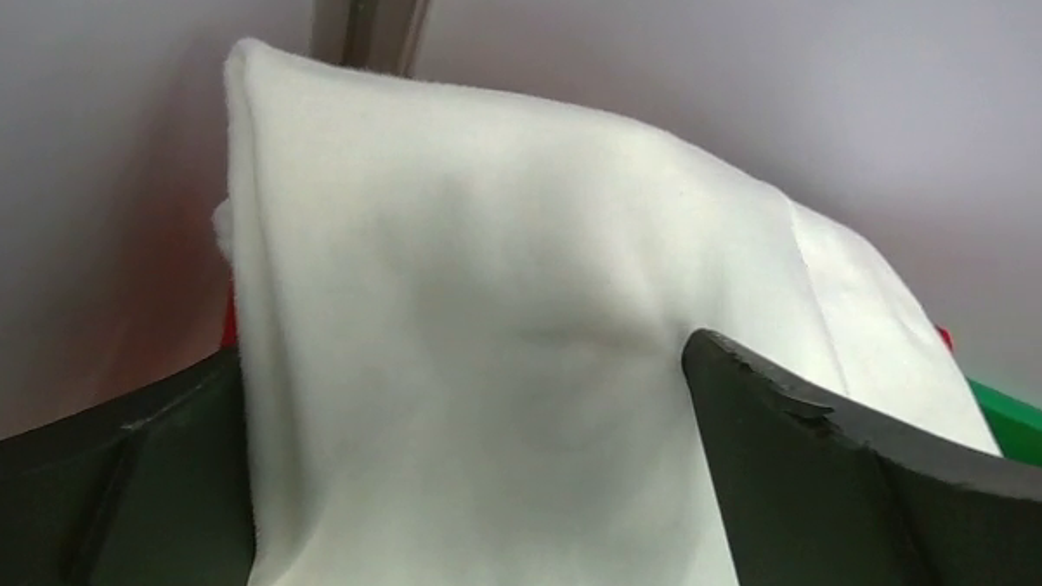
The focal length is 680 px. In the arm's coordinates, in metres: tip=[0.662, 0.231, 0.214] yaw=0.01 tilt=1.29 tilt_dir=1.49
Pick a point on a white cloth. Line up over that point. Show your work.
White cloth: at (477, 274)
Going straight down, the gripper lands at: (493, 350)
Error right in the picture ≈ -0.007 m
Error up in the picture ≈ 0.011 m
Picture right, in the arm's axes = (cos(yaw), sin(yaw)) = (cos(0.01), sin(0.01)) = (1.000, 0.010)
Picture up, in the arm's axes = (-sin(yaw), cos(yaw)) = (-0.010, 1.000)
Move = error right × picture right + error up × picture up = -0.007 × (1.000, 0.010) + 0.011 × (-0.010, 1.000) = (-0.007, 0.011) m
Goal = tip + move = (0.662, 0.231) + (-0.007, 0.011) = (0.655, 0.242) m
Length of the move = √((-0.007)² + 0.011²) = 0.013 m
Already lined up (within 0.02 m)? 0.013 < 0.02, so yes
